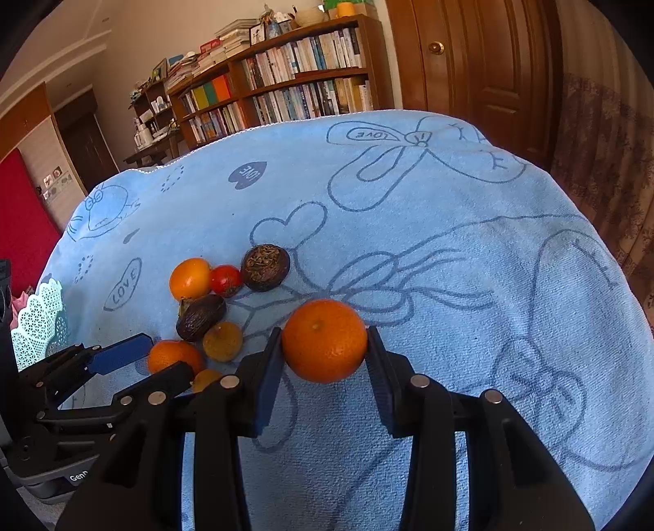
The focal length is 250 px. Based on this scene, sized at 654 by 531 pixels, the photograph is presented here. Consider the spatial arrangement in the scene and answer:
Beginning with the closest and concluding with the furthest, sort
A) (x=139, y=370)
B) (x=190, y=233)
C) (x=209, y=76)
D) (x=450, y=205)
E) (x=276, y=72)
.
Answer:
1. (x=139, y=370)
2. (x=450, y=205)
3. (x=190, y=233)
4. (x=276, y=72)
5. (x=209, y=76)

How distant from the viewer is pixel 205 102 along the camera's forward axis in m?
1.41

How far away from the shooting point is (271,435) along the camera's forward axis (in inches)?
4.60

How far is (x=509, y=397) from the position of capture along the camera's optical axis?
0.322ft

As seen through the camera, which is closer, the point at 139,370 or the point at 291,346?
the point at 291,346

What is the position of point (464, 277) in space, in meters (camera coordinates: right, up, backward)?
(0.099, -0.006, -0.159)

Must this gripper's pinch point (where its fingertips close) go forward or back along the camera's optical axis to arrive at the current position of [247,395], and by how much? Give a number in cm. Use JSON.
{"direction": "back", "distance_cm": 5.6}

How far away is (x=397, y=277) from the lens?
173mm

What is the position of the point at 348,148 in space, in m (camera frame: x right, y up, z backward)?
(0.034, 0.174, -0.331)

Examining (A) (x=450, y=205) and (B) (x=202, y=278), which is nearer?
(B) (x=202, y=278)

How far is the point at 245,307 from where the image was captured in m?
0.18

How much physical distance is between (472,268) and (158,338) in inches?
10.23

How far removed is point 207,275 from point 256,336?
0.07 meters

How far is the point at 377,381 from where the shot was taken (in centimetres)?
9.0

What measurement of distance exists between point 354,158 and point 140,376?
1.103ft

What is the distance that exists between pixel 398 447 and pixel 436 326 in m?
0.08

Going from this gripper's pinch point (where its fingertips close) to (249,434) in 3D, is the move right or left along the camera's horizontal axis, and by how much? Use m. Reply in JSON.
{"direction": "left", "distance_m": 0.025}

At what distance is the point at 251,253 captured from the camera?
0.626ft

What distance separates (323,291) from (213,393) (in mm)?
117

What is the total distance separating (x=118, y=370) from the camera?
0.521 feet

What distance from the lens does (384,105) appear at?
0.99 metres

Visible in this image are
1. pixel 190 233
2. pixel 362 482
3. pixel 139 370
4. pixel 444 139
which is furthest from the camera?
pixel 444 139

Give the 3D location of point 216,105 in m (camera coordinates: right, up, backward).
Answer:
(-0.755, 1.145, -1.362)

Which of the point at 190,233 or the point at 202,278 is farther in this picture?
the point at 190,233

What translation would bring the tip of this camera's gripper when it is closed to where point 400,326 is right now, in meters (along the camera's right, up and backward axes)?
(0.046, 0.001, -0.019)

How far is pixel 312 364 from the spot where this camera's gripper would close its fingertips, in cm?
3.0

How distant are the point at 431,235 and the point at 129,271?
346mm
